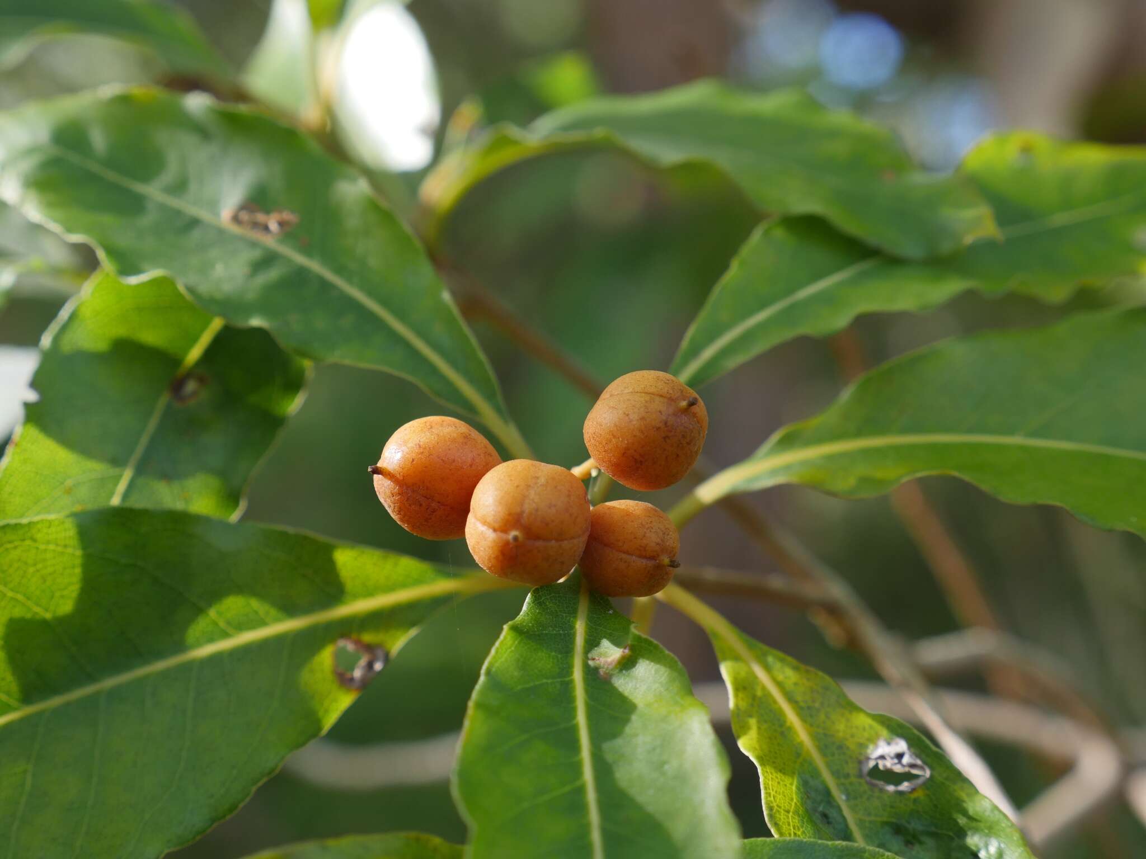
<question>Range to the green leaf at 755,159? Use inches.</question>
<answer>roughly 6.3 in</answer>
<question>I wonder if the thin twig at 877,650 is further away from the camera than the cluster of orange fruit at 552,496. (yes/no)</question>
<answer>yes</answer>
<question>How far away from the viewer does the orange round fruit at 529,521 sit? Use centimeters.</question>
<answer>roughly 11.0 cm</answer>
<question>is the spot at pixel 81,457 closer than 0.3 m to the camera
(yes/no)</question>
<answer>yes</answer>
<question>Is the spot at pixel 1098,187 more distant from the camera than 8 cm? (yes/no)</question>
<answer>yes</answer>
